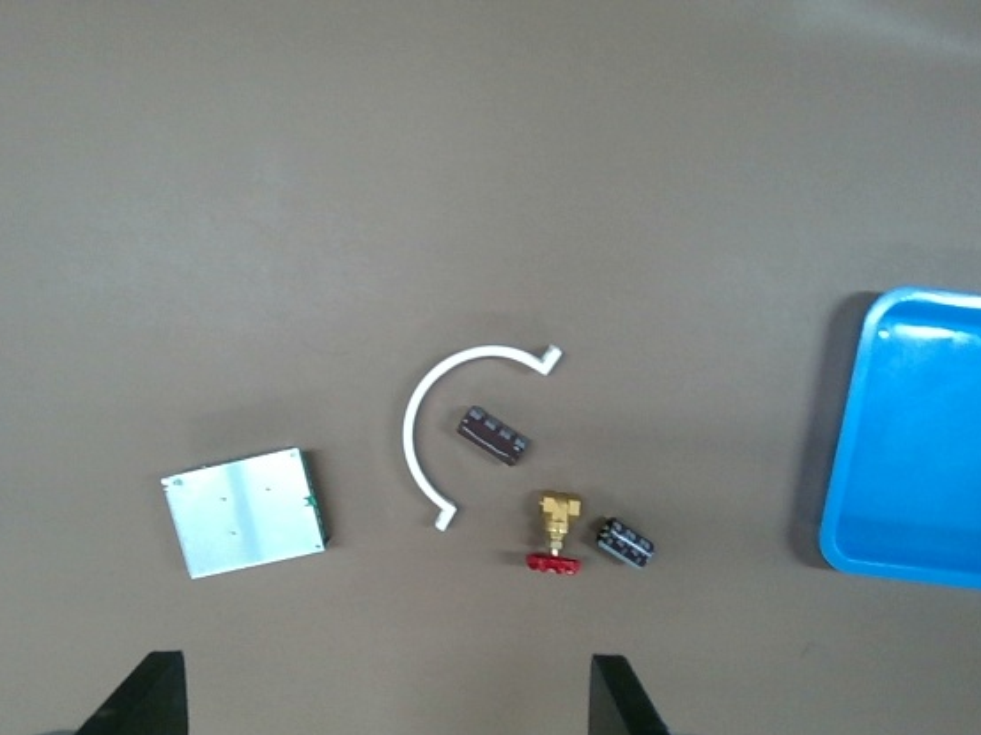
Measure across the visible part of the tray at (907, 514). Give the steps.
Physical size: about 26.7 cm
Opposite edges: (905, 287), (905, 578)
Apparent size = 578 - 287 = 291 px
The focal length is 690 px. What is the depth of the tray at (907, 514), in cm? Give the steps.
Distance from the camera = focal length * physical size / apparent size = 690 * 26.7 / 291 = 63.3 cm
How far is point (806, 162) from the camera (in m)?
0.614
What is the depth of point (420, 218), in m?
0.625
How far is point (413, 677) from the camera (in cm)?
68.8
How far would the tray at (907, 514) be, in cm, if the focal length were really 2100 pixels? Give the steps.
Distance from the camera = focal length * physical size / apparent size = 2100 * 26.7 / 291 = 192.7 cm
